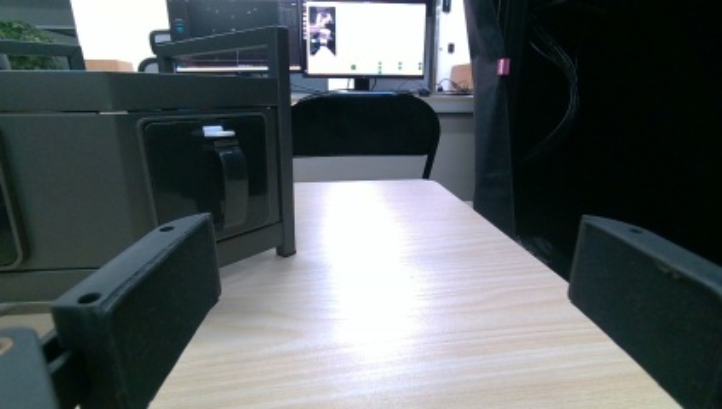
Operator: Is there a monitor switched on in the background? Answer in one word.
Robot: Yes
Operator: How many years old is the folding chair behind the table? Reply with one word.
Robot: Unknown
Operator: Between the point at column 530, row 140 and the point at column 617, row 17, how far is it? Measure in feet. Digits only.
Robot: 1.5
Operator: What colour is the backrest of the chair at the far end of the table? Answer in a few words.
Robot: It's black.
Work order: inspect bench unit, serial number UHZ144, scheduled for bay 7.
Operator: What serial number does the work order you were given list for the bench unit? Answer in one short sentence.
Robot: The serial number is UHZ144.
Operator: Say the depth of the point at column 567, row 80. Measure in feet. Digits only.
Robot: 4.2
